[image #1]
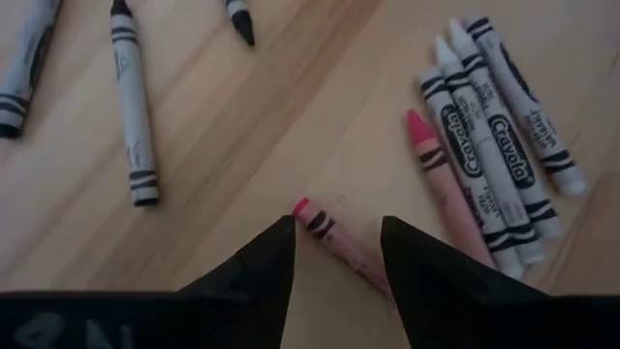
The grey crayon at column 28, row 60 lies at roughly 12.0 centimeters from the camera.
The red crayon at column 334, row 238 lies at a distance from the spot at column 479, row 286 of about 5.5 centimeters.
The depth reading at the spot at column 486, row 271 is 6.7 centimeters.
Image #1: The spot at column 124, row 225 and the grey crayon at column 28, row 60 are 7.7 centimeters apart.
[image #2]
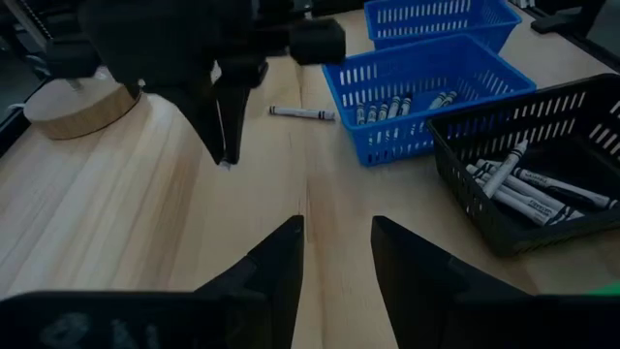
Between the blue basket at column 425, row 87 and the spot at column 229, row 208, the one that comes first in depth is the spot at column 229, row 208.
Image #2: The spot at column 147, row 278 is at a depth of 24.2 centimeters.
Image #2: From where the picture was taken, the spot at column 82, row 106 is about 38.8 centimeters away.
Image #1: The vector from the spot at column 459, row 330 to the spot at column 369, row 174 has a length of 6.4 centimeters.
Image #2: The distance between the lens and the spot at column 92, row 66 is 18.8 centimeters.
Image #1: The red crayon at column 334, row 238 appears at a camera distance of 11.0 centimeters.
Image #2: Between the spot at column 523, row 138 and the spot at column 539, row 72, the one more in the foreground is the spot at column 523, row 138.
